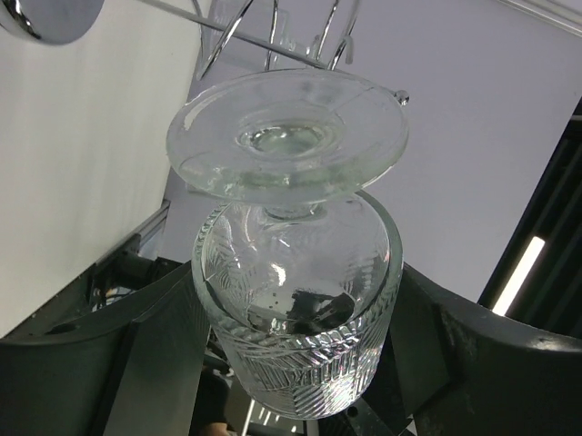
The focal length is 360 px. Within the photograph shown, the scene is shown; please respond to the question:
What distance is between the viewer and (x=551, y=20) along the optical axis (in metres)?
0.82

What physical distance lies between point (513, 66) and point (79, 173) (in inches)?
37.40

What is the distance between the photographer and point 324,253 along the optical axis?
10.9cm

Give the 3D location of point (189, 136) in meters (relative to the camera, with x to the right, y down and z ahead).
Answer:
(-0.028, -0.022, 0.094)

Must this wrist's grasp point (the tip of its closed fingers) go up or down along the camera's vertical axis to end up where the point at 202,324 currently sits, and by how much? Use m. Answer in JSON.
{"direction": "down", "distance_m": 0.019}

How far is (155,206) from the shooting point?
0.82 m

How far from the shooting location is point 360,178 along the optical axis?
0.08 m

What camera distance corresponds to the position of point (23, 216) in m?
0.35

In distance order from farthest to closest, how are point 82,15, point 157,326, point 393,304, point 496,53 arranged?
point 496,53, point 82,15, point 393,304, point 157,326

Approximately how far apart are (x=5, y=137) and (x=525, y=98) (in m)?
1.03

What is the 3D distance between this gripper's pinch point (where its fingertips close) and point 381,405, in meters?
0.19

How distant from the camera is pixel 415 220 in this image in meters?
0.97

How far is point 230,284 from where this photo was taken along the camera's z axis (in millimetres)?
108

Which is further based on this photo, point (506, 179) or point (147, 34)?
point (506, 179)

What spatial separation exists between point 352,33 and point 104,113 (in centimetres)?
61.2

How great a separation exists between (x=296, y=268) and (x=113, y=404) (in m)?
0.06

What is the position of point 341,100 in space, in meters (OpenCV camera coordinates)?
(0.013, -0.033, 0.099)

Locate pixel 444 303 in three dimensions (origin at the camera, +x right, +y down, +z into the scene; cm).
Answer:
(3.8, 2.2, 9.1)

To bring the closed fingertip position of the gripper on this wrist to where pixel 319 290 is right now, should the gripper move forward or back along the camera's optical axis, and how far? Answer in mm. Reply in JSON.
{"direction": "back", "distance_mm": 44}

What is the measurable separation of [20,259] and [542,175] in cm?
112.2

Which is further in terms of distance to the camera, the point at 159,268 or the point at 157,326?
the point at 159,268

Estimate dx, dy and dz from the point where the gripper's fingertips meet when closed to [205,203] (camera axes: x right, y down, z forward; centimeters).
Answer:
(-23.8, -6.0, 79.1)

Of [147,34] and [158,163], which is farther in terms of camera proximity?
[158,163]

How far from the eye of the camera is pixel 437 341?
8.5cm

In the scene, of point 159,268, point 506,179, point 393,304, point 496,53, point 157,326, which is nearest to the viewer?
point 157,326

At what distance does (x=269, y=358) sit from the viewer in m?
0.11

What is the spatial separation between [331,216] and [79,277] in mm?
532
